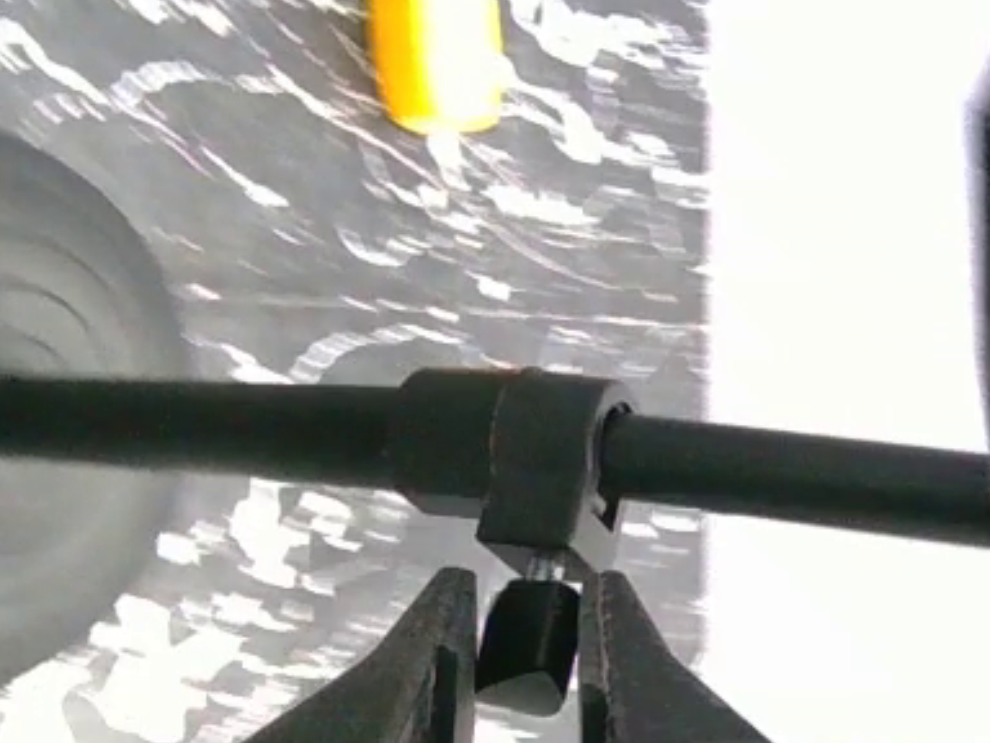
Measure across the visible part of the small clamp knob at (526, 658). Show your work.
Real size ≈ 1.7 cm
Edge pixels: (517, 710), (540, 580)
Size in the image = √((540 - 517)² + (710 - 580)²) = 132 px
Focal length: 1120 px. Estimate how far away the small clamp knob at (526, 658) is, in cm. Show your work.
Depth = focal length × real size / size in the image = 1120 × 1.7 / 132 = 14.4 cm
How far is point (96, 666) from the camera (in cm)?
25.6
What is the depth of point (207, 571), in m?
0.288
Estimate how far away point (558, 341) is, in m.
0.466
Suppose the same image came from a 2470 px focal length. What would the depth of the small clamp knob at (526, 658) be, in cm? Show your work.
Depth = focal length × real size / size in the image = 2470 × 1.7 / 132 = 31.8 cm
